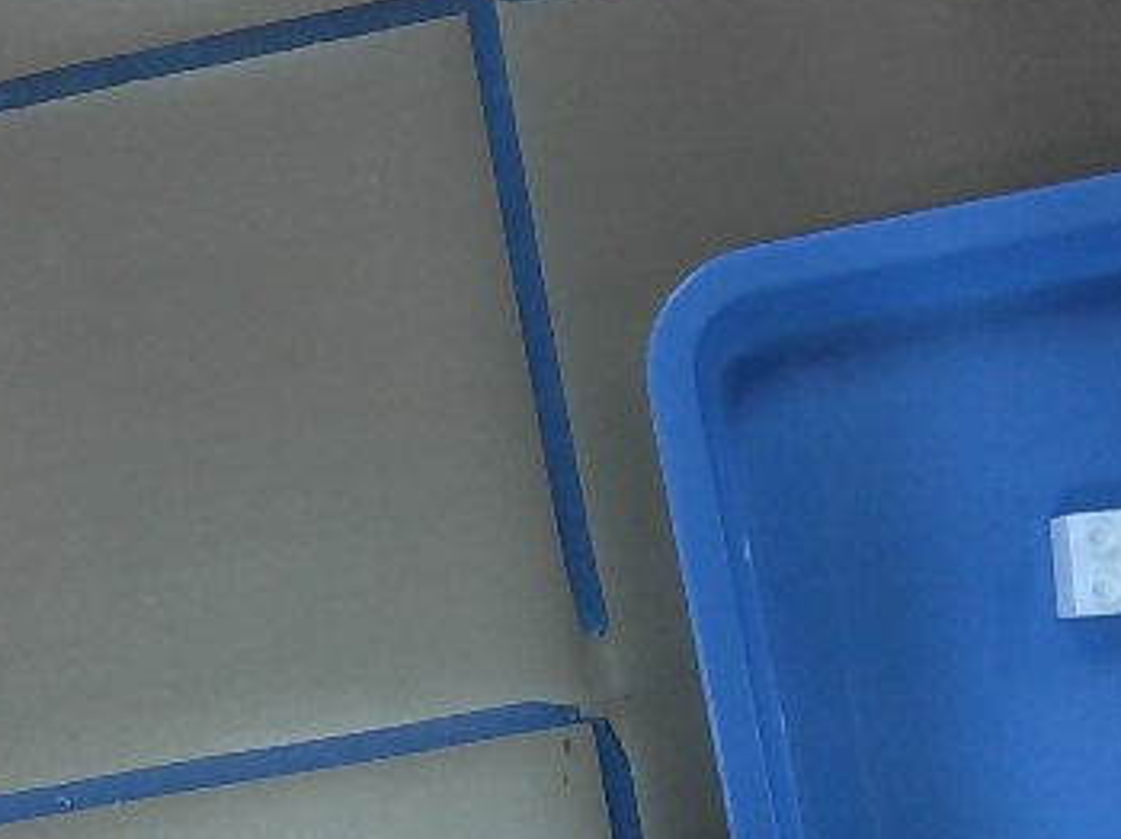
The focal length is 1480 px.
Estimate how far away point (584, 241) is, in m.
0.494
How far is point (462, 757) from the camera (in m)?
0.499
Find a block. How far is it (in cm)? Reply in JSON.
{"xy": [1116, 555], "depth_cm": 46.1}
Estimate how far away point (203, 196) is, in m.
0.505
